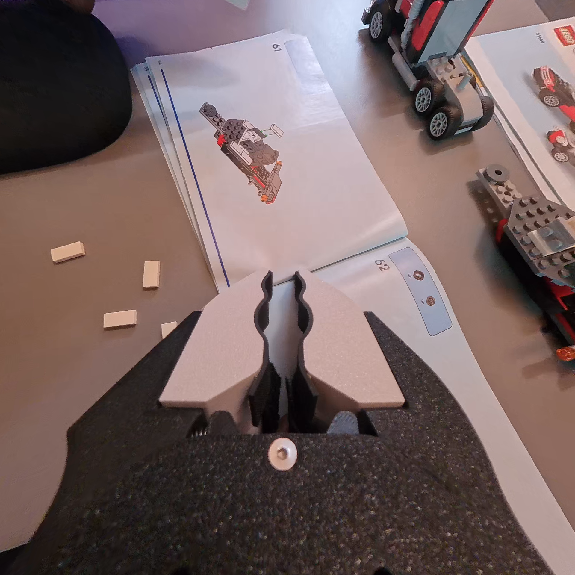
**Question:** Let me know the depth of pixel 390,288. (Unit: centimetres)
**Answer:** 15 cm

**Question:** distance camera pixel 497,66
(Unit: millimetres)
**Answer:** 205 mm

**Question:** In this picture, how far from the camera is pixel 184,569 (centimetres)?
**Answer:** 4 cm

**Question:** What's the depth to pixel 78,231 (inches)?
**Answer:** 6 in

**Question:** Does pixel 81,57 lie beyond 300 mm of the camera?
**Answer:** no

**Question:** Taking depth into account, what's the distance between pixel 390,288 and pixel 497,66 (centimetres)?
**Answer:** 23 cm

